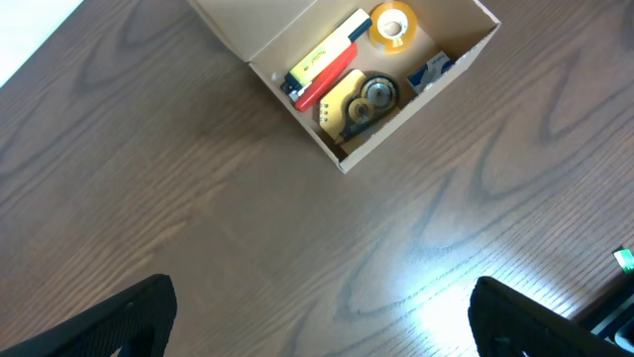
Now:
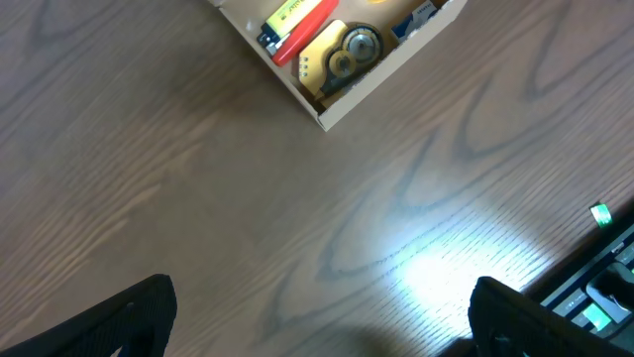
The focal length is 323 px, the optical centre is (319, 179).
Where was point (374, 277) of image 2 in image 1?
[393, 318]
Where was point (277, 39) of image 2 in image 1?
[300, 87]
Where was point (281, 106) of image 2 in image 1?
[302, 149]
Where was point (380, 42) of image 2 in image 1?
[397, 90]
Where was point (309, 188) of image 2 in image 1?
[328, 228]
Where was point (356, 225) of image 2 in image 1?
[374, 265]
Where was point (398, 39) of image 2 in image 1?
[414, 87]
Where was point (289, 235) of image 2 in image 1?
[308, 274]
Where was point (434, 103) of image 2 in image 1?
[449, 147]
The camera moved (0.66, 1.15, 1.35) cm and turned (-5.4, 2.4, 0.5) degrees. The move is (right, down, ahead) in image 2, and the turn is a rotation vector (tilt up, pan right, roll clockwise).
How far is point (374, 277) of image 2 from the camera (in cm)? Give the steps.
In image 1: (393, 318)
Lens distortion: small
Corrected for the turn = (393, 318) rotated by (5.4, -2.4, -0.5) degrees = (378, 282)
Shift in y = 282 - 277 = 5 px, too small to triangulate
Depth by eye: about 37.2 cm
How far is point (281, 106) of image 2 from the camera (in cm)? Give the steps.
In image 1: (302, 149)
Lens distortion: small
Corrected for the turn = (302, 149) rotated by (5.4, -2.4, -0.5) degrees = (288, 118)
Shift in y = 118 - 106 = 12 px
Pixels from centre = 118 - 179 = -61 px
Depth = (focal length * move down - pixels from centre * move ahead) / shift = (323 * 1.15 - (-61) * 1.35) / 12 = (371.45 - (-82.35)) / 12 = 453.8 / 12 = 37.8 cm
